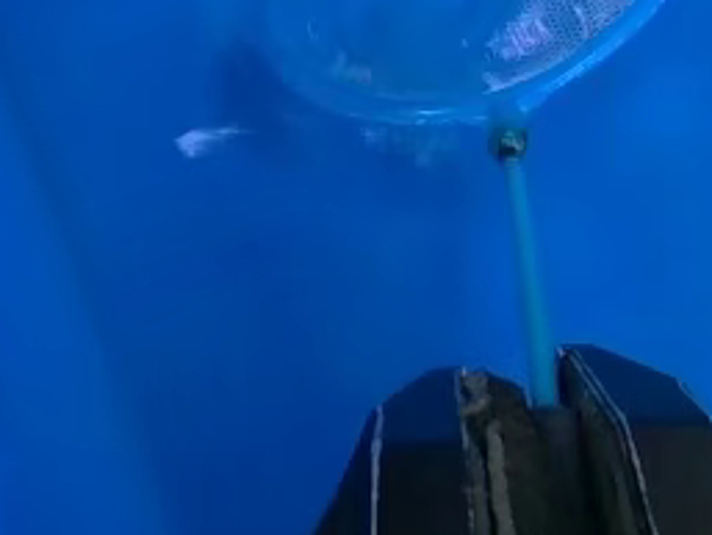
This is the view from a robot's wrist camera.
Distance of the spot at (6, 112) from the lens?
About 0.177 m.

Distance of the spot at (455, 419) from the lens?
About 0.075 m.

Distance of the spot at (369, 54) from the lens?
About 0.170 m.

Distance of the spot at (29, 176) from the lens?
About 0.171 m.

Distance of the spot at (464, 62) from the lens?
About 0.165 m.

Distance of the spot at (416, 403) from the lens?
About 0.078 m.

